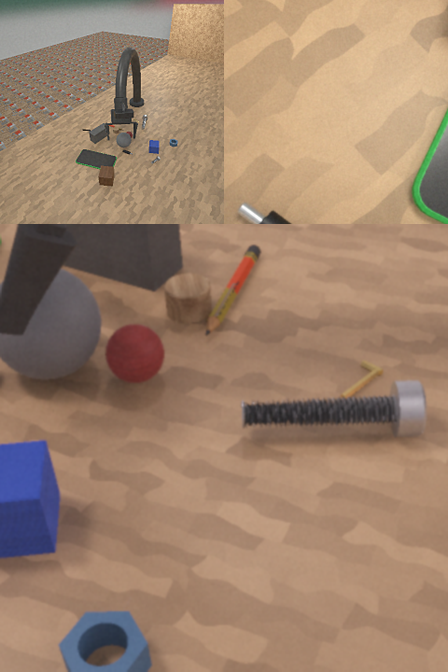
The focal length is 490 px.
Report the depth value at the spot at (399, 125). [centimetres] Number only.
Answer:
20.6
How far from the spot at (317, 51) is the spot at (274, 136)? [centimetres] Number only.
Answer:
4.1
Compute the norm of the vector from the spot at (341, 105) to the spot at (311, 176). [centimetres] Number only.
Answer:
3.2
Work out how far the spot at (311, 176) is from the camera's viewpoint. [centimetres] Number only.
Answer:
20.0
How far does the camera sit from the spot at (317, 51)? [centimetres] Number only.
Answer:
21.2
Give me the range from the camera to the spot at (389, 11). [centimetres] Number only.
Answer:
21.7
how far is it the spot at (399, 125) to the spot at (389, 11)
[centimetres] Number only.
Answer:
5.1
